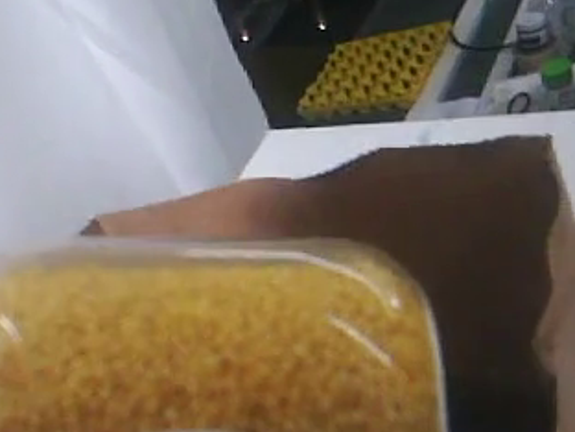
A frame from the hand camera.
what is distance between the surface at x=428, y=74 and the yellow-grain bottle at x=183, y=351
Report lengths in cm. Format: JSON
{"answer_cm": 187.8}
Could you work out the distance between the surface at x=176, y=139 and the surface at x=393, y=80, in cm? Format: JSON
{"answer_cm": 124.6}
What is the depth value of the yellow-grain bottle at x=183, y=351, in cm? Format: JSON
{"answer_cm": 8.7}
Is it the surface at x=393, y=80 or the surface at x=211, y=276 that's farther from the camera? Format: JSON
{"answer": "surface at x=393, y=80"}
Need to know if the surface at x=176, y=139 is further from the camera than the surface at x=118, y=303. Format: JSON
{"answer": true}
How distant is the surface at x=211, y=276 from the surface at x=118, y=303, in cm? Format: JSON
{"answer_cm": 1.0}
